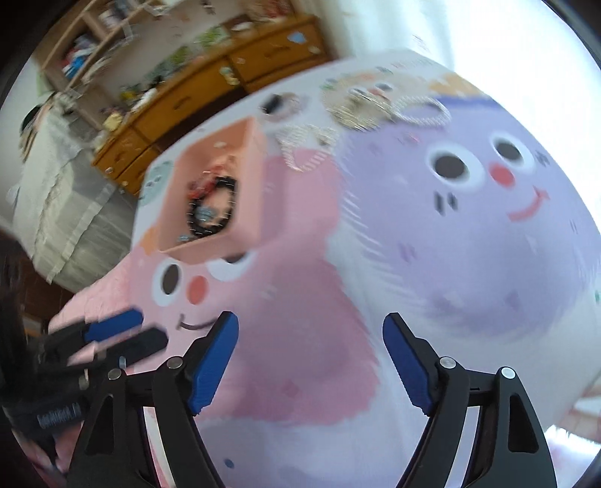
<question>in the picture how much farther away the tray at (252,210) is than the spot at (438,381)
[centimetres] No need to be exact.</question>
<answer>Approx. 17 centimeters</answer>
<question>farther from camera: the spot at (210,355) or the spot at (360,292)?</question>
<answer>The spot at (360,292)</answer>
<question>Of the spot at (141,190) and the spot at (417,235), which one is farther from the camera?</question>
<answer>The spot at (141,190)</answer>
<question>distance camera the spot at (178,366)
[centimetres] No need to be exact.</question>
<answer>Approx. 7 centimeters</answer>
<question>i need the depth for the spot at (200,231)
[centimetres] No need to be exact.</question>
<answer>Approx. 26 centimeters</answer>
